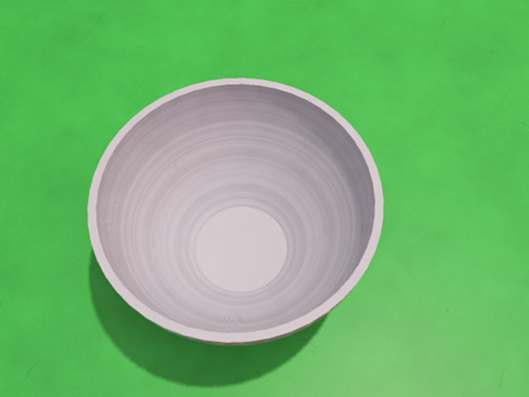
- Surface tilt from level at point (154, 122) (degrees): 82
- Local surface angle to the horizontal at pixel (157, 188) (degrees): 53
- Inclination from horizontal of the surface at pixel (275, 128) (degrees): 65
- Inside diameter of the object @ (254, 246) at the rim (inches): 5
